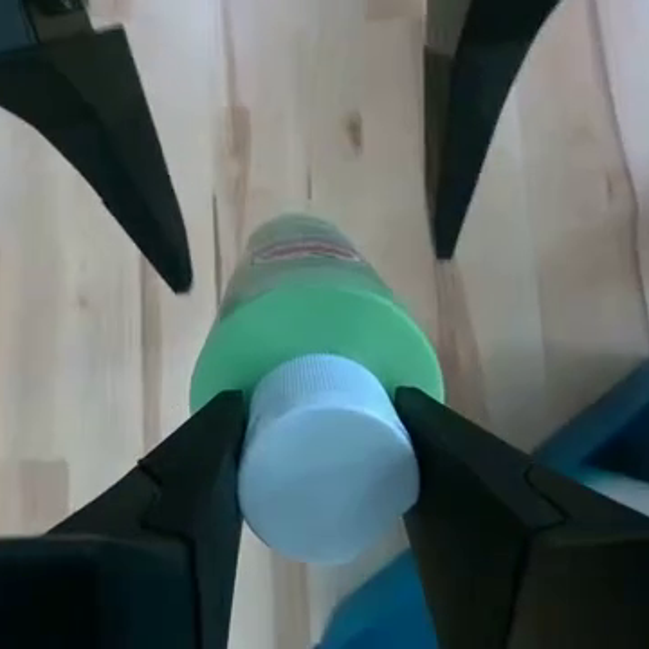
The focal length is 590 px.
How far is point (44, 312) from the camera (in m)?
0.34
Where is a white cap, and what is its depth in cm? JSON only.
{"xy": [327, 471], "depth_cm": 8.8}
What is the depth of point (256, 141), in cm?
34.3
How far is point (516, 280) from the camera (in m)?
0.32
